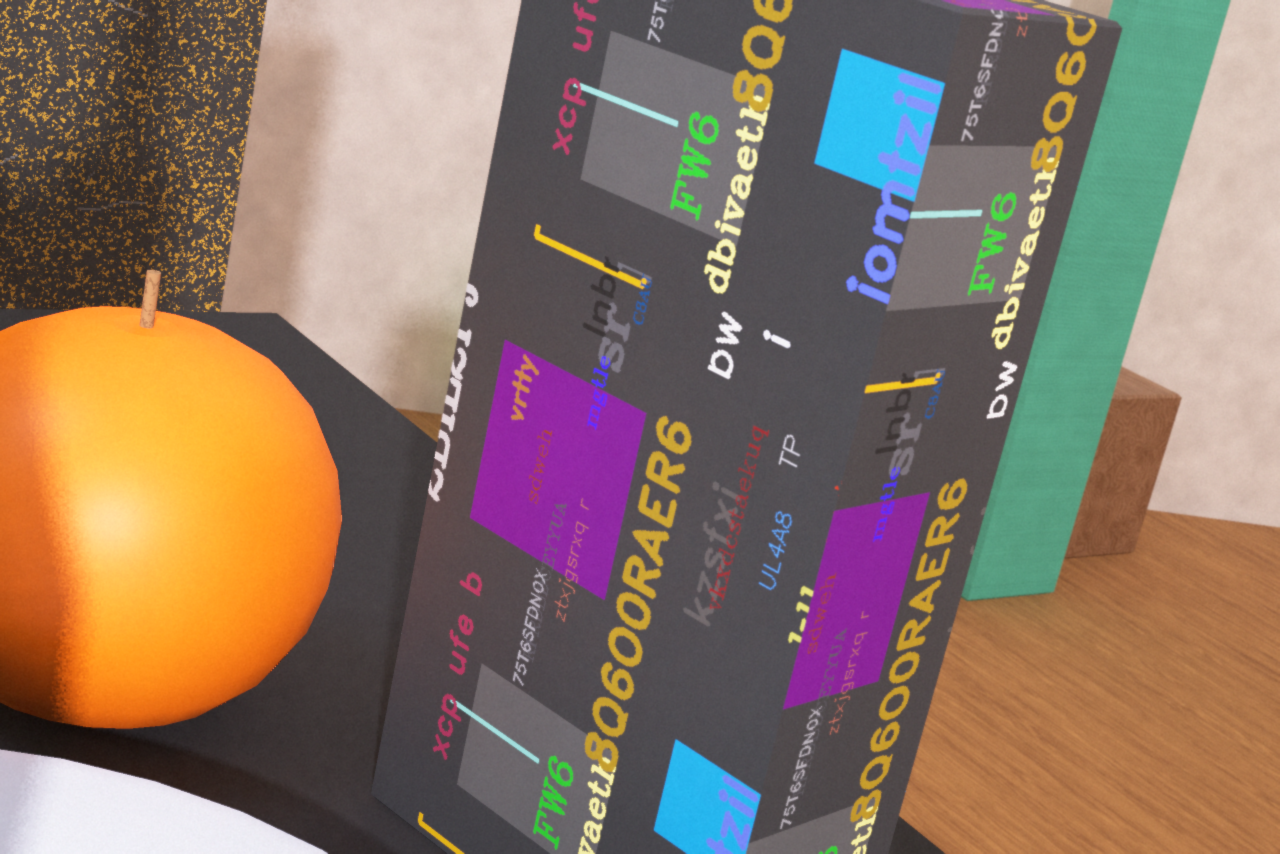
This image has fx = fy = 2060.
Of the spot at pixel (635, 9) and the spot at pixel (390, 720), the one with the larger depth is the spot at pixel (390, 720).
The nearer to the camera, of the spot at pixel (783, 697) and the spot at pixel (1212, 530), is the spot at pixel (783, 697).
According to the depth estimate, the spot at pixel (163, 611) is 34.7 centimetres from the camera.
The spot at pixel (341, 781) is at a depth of 38.1 centimetres.
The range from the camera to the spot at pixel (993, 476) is 32.5 centimetres.
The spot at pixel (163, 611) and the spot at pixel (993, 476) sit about 14.0 centimetres from each other.
